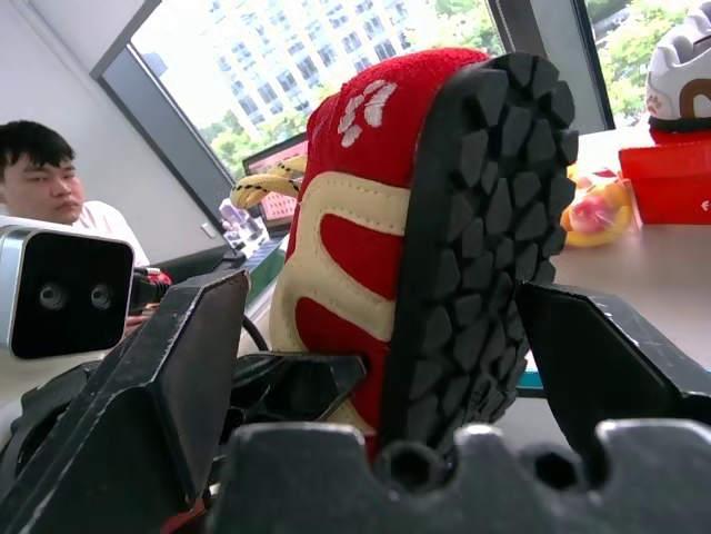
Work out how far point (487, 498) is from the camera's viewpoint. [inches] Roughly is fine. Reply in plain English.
About 2 in.
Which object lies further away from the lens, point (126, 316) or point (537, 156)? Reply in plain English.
The farther one is point (126, 316).
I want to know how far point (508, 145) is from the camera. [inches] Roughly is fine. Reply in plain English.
Roughly 4 in from the viewpoint.
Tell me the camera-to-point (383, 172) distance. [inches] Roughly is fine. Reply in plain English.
Maybe 4 in.
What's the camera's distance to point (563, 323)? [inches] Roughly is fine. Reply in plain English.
The depth is 3 in.
